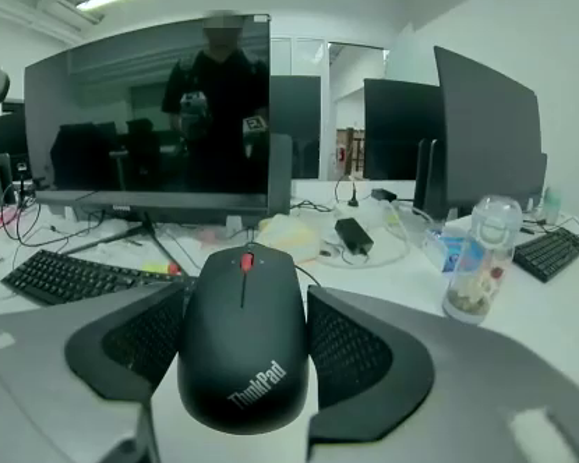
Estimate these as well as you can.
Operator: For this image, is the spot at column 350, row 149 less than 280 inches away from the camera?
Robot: yep
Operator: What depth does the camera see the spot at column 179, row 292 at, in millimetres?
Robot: 83 millimetres.
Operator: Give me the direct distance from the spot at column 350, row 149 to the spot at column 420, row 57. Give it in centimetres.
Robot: It's about 154.7 centimetres.
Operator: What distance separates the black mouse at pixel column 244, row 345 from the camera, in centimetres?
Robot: 7.2 centimetres.
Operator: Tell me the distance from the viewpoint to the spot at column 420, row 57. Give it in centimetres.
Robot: About 179.7 centimetres.
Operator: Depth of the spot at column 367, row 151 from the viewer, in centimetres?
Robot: Estimated at 71.1 centimetres.
